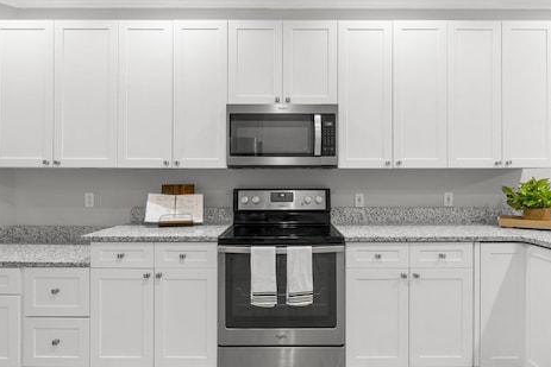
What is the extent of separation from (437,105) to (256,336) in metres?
1.99

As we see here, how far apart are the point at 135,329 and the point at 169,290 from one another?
32cm

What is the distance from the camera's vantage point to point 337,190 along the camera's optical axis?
301cm

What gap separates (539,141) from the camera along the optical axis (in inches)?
106

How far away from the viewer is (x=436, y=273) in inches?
93.8

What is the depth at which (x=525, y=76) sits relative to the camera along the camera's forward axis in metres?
2.69

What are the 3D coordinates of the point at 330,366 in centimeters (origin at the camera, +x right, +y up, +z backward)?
(34, -112, -234)

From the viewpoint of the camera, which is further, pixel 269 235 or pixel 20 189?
pixel 20 189

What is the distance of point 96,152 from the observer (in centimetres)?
273

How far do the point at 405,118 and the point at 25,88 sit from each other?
267cm

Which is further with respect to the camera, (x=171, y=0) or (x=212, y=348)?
(x=171, y=0)

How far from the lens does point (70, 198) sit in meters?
3.06

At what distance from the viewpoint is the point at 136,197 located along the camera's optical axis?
3.04 metres

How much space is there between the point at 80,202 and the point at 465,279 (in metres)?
2.84

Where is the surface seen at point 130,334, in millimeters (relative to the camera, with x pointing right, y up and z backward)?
(-896, -935, -2394)

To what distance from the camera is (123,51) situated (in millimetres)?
2712

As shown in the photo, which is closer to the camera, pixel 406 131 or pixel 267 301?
pixel 267 301

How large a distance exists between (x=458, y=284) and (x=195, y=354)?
169 cm

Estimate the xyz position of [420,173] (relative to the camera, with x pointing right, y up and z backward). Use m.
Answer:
(1.15, 0.07, -3.00)

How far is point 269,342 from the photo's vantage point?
234 cm

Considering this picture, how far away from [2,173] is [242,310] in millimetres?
2178
